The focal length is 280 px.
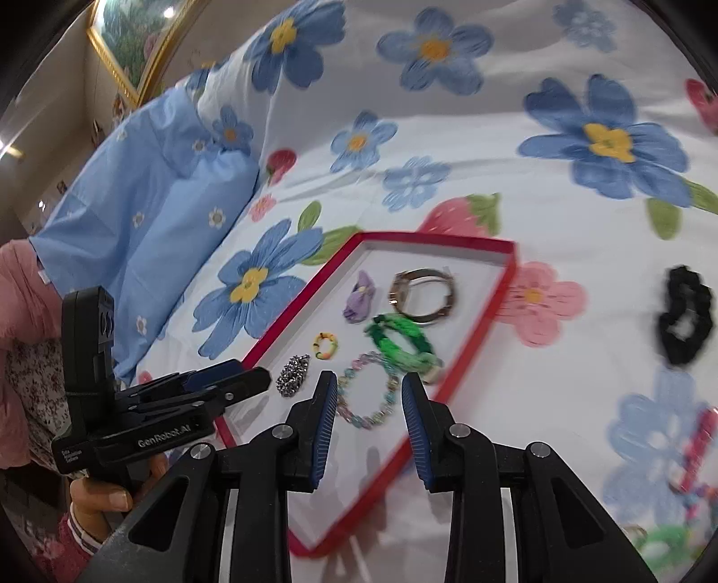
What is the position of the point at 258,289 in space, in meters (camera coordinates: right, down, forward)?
(-0.167, -0.030, 0.411)

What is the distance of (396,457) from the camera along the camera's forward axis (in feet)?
0.48

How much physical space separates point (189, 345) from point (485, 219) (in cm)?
46.4

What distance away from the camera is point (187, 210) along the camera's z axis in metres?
0.55

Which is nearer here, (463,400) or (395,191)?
(463,400)

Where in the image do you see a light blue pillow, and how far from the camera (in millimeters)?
(148,215), 583 millimeters

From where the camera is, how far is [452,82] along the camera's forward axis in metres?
0.31

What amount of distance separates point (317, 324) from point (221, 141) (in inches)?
27.49

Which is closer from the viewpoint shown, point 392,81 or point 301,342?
point 301,342

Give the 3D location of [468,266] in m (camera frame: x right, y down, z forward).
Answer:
(0.099, -0.040, 0.250)

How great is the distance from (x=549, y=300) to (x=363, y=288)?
179 mm

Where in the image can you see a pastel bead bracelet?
(368, 395)

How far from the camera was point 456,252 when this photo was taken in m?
0.26

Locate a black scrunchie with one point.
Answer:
(685,321)

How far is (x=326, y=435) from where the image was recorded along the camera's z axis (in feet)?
0.31

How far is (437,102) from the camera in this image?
348mm

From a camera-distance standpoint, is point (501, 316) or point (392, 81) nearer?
point (501, 316)

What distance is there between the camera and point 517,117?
299mm

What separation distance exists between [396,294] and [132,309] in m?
0.63

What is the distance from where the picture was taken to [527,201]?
24.5cm
